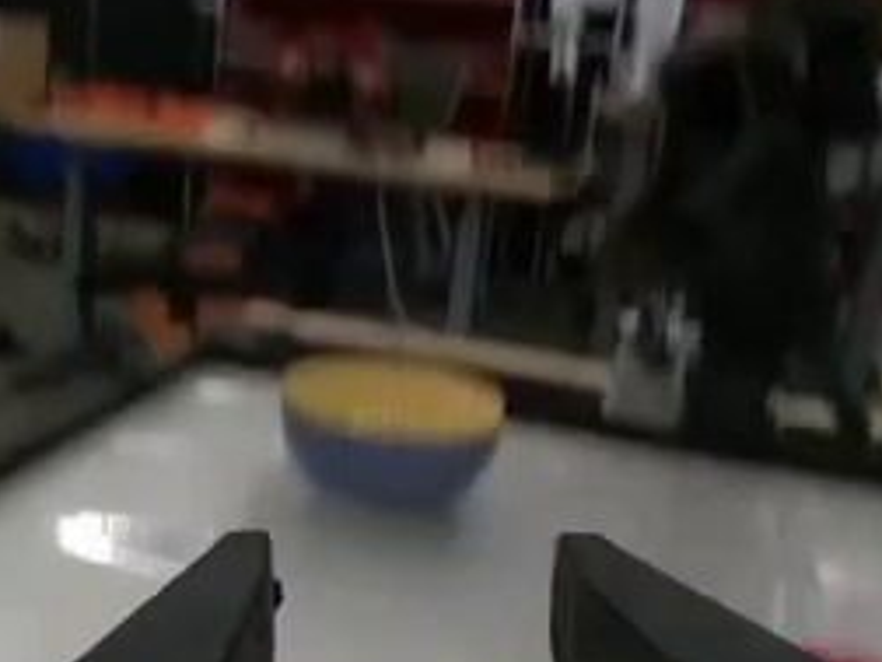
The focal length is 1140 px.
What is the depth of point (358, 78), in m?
3.135
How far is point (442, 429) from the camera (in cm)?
62.6
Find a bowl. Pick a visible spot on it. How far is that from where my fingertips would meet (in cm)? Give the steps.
Where the fingertips would meet: at (439, 596), depth: about 11.0 cm
Bowl: at (400, 453), depth: about 57.1 cm
Ahead = object depth - fingertip depth = 57.1 - 11.0 = 46.1 cm
Right of the fingertips: about 2.3 cm
Down from the fingertips: about 0.9 cm
Straight-line distance = sqrt(ahead^2 + right^2 + down^2) = sqrt(46.1^2 + 2.3^2 + 0.9^2) = 46.2 cm
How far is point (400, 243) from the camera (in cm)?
337.0
